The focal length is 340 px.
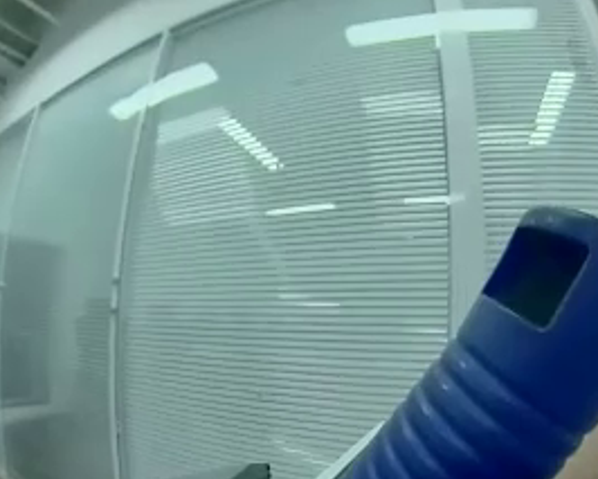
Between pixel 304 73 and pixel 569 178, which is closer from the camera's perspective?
pixel 569 178

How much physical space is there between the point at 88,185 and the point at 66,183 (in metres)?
0.235

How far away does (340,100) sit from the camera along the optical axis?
107.0 cm

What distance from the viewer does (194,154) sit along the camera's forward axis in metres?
1.274

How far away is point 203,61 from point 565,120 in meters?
1.355

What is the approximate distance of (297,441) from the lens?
0.862 m

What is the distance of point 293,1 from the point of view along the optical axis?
1287mm

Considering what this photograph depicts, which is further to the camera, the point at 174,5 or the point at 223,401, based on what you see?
the point at 174,5

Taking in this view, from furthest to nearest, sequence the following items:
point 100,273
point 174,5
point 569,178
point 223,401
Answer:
point 174,5 → point 100,273 → point 223,401 → point 569,178

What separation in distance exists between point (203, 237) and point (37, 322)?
1.156 m

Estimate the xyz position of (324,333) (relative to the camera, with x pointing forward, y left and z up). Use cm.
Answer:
(90.8, -6.8, -26.0)

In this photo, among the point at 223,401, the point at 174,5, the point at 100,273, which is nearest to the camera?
the point at 223,401

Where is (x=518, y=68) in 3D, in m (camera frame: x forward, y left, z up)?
(0.849, -0.622, 0.534)

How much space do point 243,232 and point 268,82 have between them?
0.563 m

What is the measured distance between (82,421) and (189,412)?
2.166 feet

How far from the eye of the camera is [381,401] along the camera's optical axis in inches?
31.39

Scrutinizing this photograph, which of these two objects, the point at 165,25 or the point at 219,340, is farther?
the point at 165,25

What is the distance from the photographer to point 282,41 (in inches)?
49.03

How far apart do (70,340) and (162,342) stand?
597 millimetres

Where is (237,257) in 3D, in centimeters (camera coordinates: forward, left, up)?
(108.6, 19.7, -5.5)

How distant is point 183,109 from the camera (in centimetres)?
137.0

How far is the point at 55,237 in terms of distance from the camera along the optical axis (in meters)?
1.581

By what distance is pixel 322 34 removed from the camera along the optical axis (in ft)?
3.853
